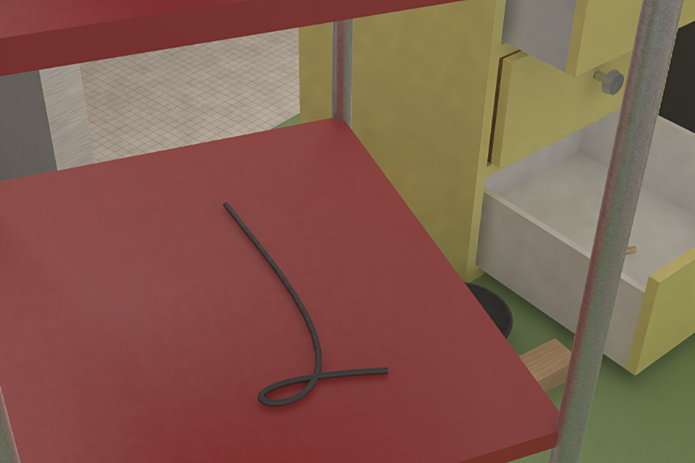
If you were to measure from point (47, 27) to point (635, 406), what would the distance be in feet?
2.722

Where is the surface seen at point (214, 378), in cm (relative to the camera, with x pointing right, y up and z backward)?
(-8.1, -8.9, -64.0)

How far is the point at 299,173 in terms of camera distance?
2.675ft

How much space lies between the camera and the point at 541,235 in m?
1.093

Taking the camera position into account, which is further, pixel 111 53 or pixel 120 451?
pixel 120 451

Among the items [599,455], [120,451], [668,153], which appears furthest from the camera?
[668,153]

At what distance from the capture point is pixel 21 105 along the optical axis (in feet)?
7.315

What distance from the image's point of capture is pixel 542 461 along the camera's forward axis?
39.08 inches

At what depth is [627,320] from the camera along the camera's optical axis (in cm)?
104.3

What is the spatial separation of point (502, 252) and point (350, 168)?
378mm

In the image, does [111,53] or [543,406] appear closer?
[111,53]

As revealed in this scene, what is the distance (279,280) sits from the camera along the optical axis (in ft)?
2.342

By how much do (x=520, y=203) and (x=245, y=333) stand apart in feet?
2.248

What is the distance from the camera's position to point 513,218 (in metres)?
1.116

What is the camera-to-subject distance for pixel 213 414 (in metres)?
0.617

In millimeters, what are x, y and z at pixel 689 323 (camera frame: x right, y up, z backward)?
(354, -95, -1090)

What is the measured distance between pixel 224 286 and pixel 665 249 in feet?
2.250

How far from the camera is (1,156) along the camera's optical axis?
2.415 meters

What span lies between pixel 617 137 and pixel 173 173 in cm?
41.4

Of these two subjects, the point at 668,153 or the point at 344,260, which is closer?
the point at 344,260

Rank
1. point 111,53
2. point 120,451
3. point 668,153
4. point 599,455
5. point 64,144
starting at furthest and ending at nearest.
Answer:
point 64,144, point 668,153, point 599,455, point 120,451, point 111,53

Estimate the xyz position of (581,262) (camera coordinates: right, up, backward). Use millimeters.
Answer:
(236, -32, -1061)

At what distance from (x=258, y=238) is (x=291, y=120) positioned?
734mm
